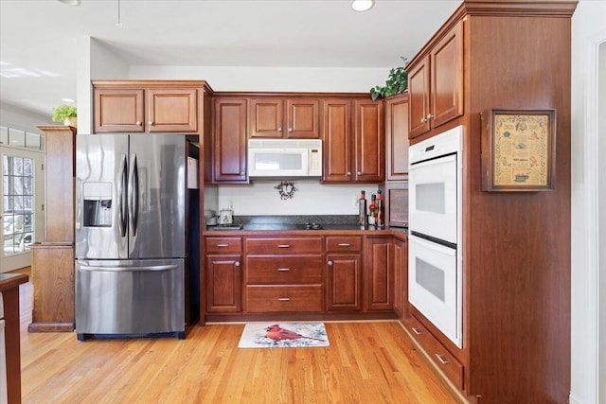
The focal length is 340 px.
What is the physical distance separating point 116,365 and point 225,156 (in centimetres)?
200

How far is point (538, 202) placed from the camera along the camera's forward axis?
179cm

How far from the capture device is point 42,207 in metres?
6.01

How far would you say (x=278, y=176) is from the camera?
3.41 m

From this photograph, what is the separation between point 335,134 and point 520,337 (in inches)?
92.5

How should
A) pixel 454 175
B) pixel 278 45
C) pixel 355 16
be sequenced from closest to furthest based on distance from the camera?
pixel 454 175 → pixel 355 16 → pixel 278 45

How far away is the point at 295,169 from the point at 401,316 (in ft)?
5.54

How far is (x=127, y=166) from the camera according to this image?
2809mm

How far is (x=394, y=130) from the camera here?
11.2ft

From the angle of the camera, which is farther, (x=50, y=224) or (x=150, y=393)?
(x=50, y=224)

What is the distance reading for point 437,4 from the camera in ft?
8.55

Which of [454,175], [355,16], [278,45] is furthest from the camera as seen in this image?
[278,45]

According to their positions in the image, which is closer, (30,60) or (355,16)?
(355,16)

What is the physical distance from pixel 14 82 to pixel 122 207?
316 cm

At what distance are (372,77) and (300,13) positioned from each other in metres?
1.40

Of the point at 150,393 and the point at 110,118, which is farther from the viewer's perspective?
the point at 110,118

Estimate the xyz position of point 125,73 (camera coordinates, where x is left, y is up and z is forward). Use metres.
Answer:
(1.94, 1.41, 3.69)

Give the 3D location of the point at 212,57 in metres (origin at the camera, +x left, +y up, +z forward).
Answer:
(0.95, 1.52, 3.55)

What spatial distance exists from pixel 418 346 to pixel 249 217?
2.13 meters

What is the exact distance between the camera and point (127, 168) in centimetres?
281

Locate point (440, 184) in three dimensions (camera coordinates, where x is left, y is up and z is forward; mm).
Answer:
(-833, 103, 2043)

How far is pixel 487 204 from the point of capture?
1.78 metres

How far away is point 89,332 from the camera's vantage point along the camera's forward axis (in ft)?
9.29
